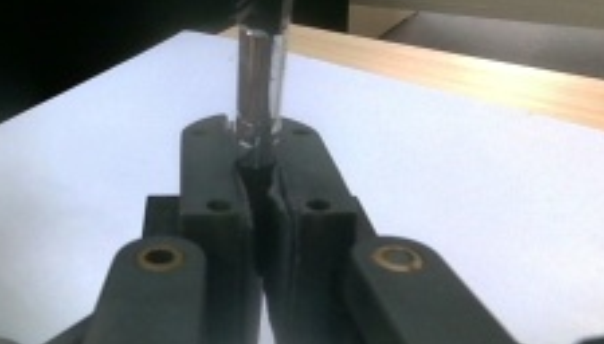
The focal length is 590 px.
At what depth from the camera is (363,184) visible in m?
0.383

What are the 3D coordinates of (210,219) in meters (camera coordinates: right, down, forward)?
(-0.012, 0.006, 0.077)

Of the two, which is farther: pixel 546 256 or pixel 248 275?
pixel 546 256

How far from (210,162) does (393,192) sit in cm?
29.4

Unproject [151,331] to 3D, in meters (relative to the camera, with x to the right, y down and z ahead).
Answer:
(-0.015, 0.016, 0.056)

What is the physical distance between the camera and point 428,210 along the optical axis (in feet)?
1.168

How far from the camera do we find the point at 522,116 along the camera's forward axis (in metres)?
0.424

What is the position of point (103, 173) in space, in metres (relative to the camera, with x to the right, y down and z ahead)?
(-0.153, 0.002, 0.433)

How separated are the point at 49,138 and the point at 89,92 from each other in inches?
3.57

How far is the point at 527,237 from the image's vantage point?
0.329 meters

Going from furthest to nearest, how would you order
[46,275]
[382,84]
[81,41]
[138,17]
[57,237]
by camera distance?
[138,17], [81,41], [382,84], [57,237], [46,275]

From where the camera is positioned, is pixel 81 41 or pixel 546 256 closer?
pixel 546 256

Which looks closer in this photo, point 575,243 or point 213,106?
point 575,243

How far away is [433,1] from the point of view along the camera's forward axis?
1698 mm

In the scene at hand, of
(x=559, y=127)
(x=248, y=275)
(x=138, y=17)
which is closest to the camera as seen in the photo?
(x=248, y=275)

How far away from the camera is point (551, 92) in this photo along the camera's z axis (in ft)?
1.586

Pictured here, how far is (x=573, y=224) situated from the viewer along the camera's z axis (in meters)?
0.334

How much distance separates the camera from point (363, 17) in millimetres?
1982

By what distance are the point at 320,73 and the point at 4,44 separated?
97.1 cm

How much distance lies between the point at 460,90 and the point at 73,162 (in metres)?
0.321

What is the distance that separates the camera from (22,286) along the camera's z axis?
0.340 meters

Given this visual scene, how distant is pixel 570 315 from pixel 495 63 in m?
0.302
